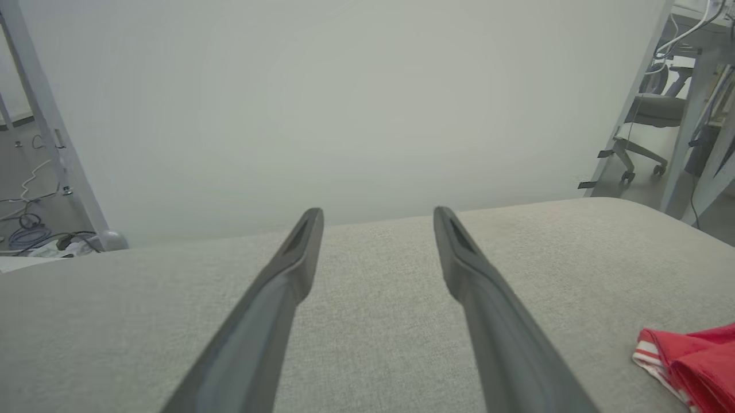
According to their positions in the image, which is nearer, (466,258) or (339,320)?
(466,258)

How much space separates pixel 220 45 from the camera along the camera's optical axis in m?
0.44

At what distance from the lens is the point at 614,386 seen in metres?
0.20

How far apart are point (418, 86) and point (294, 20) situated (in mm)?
246

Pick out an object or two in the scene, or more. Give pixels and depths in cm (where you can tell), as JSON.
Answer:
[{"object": "pale wall", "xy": [344, 104], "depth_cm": 52.6}, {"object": "garment", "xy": [688, 362]}, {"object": "chair", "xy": [649, 121]}]

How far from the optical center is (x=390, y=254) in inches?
13.31

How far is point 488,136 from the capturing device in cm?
62.5

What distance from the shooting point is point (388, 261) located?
12.80 inches

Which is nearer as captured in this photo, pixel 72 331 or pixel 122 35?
pixel 72 331

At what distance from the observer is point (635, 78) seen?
0.63 m

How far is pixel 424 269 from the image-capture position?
1.033 ft

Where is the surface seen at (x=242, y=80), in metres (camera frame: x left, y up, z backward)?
(0.211, 0.200, -0.472)

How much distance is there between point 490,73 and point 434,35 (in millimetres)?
145

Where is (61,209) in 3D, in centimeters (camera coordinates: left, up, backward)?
(123.0, -5.2, -107.0)

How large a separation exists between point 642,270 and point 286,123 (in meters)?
0.57

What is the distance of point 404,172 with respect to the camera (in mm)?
626

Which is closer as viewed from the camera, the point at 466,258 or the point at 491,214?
the point at 466,258
